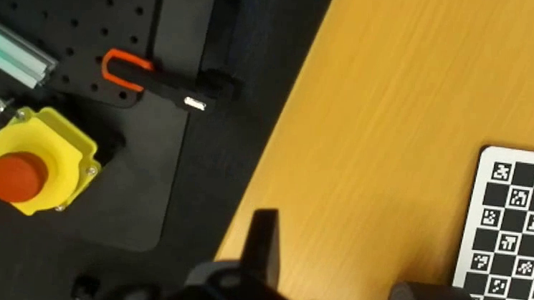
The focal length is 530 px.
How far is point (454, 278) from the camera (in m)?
0.449
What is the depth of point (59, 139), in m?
0.411
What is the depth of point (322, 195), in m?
0.433
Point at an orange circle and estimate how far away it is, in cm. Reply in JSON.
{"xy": [16, 172], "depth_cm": 39.5}
